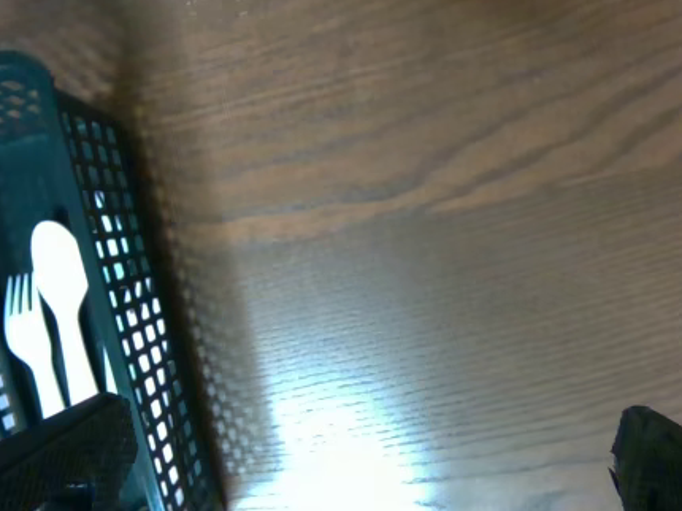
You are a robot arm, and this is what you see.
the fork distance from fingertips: 0.298m
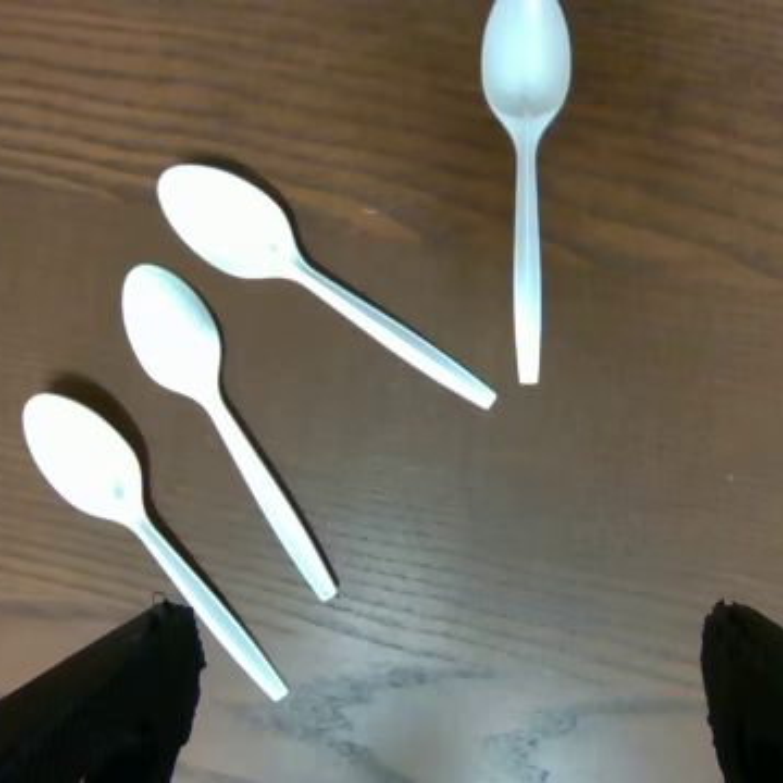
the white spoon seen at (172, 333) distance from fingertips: 0.250m
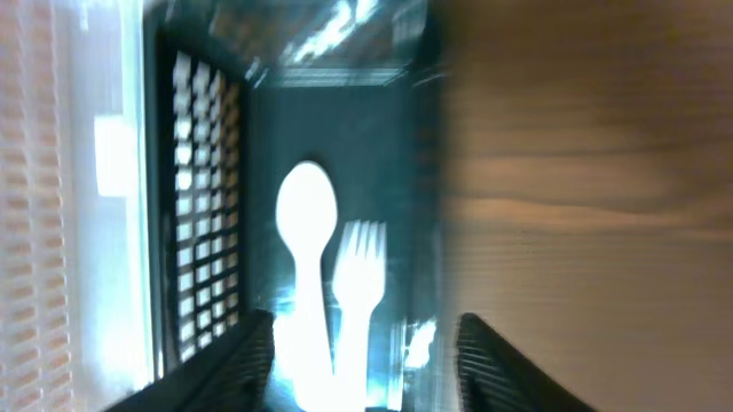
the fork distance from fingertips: 0.141m
